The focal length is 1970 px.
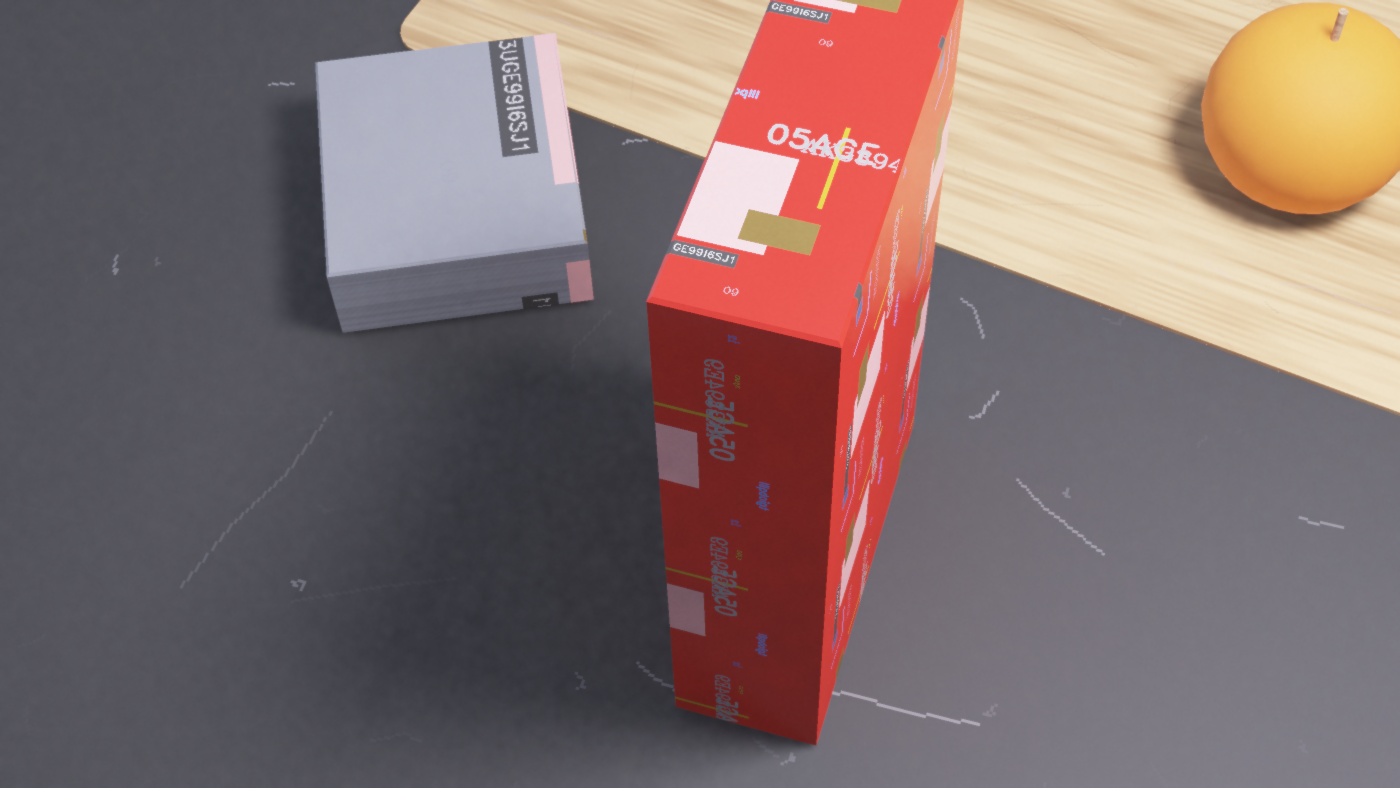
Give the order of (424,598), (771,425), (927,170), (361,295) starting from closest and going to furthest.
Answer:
(771,425) < (927,170) < (424,598) < (361,295)

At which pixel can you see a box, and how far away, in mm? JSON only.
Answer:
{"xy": [449, 183], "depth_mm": 553}

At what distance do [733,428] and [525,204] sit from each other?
0.614 feet

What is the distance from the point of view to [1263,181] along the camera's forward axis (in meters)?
0.549

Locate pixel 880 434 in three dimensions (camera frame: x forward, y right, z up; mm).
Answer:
(453, 41, -9)

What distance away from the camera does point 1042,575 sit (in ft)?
1.673

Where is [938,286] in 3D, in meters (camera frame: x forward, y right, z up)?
(0.564, 0.068, 0.031)

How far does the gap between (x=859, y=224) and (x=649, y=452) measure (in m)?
0.184

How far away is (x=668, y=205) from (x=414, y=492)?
0.120 m

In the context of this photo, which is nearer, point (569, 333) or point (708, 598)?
point (708, 598)

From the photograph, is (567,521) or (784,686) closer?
(784,686)

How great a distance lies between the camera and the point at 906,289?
432 mm

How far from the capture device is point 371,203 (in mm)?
549

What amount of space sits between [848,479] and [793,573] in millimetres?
24

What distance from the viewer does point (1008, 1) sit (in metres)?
0.626

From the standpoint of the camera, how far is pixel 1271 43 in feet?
1.779

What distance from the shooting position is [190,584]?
1.686 ft

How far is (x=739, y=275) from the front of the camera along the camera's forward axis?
1.167 ft
